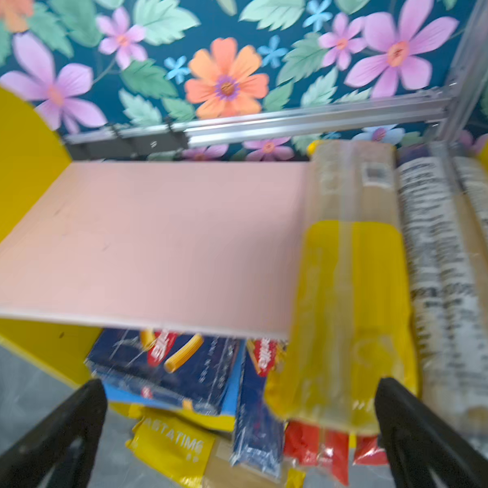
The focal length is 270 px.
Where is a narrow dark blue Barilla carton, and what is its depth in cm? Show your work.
Pixel: (173, 368)
Edges: (96, 341), (228, 379)
Span in the image = sqrt((228 - 96)**2 + (379 - 341)**2) = 137 px
Real span ~ 20.8 cm
Depth = focal length * real span / span in the image = 270 * 20.8 / 137 = 41.0 cm
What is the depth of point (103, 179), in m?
0.33
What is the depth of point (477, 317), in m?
0.15
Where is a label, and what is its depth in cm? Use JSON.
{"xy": [463, 383], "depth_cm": 13.5}
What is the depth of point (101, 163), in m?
0.35
